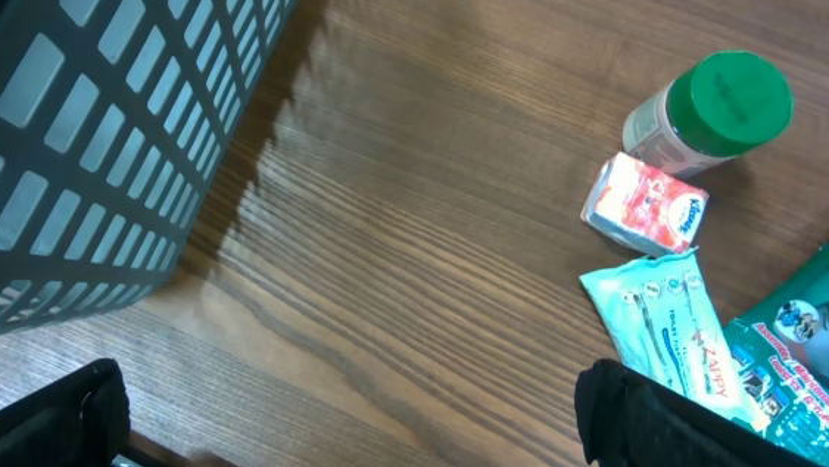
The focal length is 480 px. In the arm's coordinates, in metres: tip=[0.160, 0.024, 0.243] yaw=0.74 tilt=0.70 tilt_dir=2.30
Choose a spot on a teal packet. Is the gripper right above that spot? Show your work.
Teal packet: at (647, 293)
Going straight down, the gripper lands at: (354, 349)
Offset right in the image ≈ 0.203 m
Offset up in the image ≈ 0.040 m
Image right, in the arm's axes = (cos(yaw), sin(yaw)) = (cos(0.74), sin(0.74)) = (0.738, 0.674)
Image up, in the arm's axes = (-sin(yaw), cos(yaw)) = (-0.674, 0.738)
Move = offset right · image right + offset up · image up = 0.203 · (0.738, 0.674) + 0.040 · (-0.674, 0.738) = (0.123, 0.166) m
Goal = tip + move = (0.160, 0.024) + (0.123, 0.166) = (0.283, 0.190) m
Distance to move = √(0.123² + 0.166²) = 0.207 m
Lined up (within 0.02 m)? 0.207 ≥ 0.02, so no
